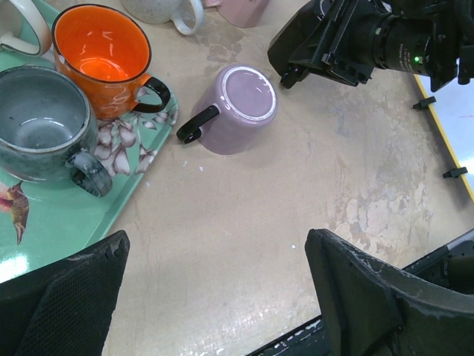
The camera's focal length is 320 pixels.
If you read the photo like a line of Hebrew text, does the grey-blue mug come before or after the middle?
after

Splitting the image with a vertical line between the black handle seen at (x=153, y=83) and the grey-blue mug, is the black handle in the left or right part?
right

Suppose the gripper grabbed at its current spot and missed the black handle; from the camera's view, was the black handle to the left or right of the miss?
left

